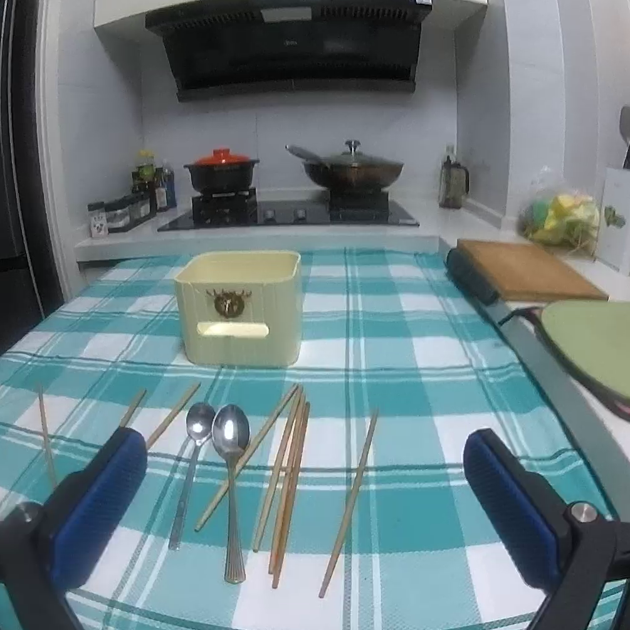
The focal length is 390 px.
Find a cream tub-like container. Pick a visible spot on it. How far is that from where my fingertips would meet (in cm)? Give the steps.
Where the fingertips would meet: at (306, 421), depth ≈ 12.9 cm
Cream tub-like container: at (238, 302), depth ≈ 47.4 cm
Ahead = object depth − fingertip depth = 47.4 − 12.9 = 34.5 cm
Right of the fingertips ≈ -8.2 cm
Down from the fingertips ≈ -5.3 cm
Total distance = √(ahead² + right² + down²) = √(34.5² + (-8.2)² + (-5.3)²) = 35.9 cm
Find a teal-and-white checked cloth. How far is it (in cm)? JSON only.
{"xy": [426, 605], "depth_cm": 21.1}
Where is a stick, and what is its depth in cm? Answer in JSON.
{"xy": [214, 503], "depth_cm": 30.9}
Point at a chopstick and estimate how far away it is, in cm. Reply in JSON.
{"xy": [357, 483], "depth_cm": 33.0}
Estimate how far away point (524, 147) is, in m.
0.871
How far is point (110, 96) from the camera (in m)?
1.074
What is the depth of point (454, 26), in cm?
106.5
